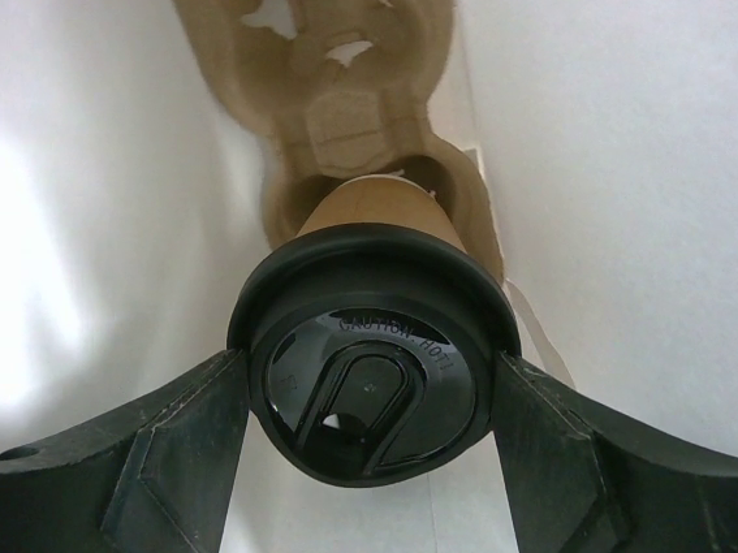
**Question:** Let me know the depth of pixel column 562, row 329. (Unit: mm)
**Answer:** Close to 213 millimetres.

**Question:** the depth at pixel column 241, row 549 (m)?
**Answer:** Roughly 0.309 metres.

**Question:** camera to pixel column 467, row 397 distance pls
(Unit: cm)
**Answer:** I'd estimate 13.8 centimetres.

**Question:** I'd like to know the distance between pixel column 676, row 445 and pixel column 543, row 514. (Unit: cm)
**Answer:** Around 3.4 centimetres, point to point.

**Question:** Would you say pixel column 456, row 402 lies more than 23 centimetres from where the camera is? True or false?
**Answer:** False

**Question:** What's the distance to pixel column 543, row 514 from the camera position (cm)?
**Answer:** Roughly 10.4 centimetres from the viewpoint.

